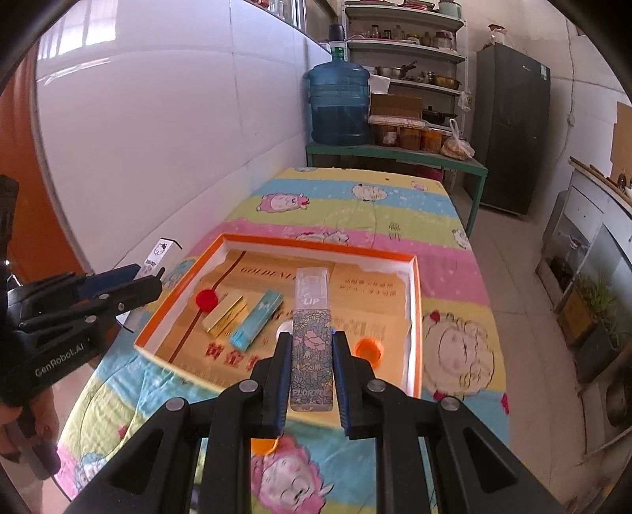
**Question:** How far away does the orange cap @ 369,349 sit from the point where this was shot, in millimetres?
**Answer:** About 237 millimeters

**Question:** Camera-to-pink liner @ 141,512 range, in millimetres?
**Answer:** I can't answer that: there isn't a pink liner in the photo.

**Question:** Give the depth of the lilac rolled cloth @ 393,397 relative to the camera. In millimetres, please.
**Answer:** I can't answer that: there isn't a lilac rolled cloth in the photo.

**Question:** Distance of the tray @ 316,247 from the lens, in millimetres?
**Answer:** About 345 millimeters

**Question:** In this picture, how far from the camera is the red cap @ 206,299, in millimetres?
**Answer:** About 289 millimeters

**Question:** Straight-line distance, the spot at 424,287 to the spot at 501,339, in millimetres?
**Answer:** About 826 millimeters

